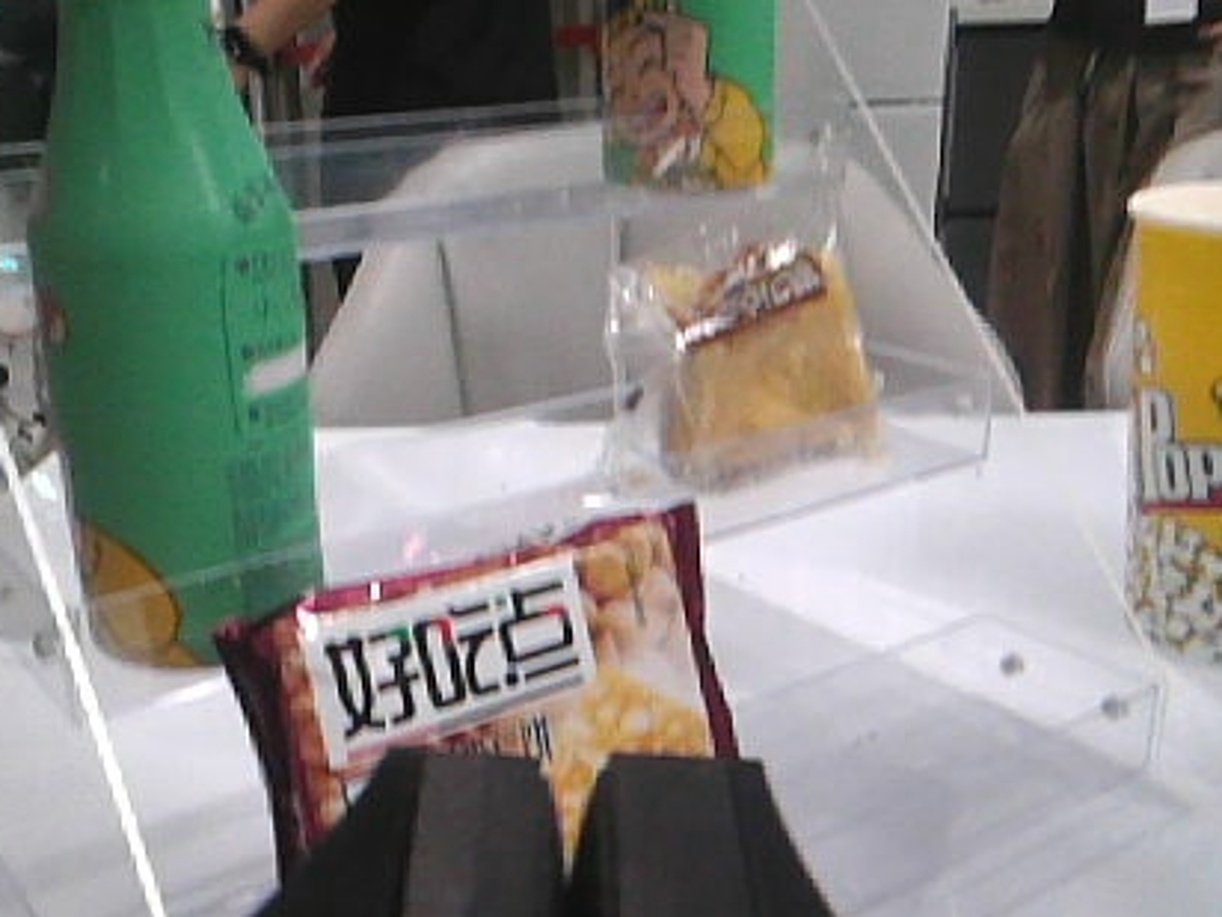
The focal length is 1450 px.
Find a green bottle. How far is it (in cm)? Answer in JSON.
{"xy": [167, 280], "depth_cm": 34.9}
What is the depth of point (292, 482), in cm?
38.5
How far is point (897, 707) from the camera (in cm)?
56.9
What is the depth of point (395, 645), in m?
0.360
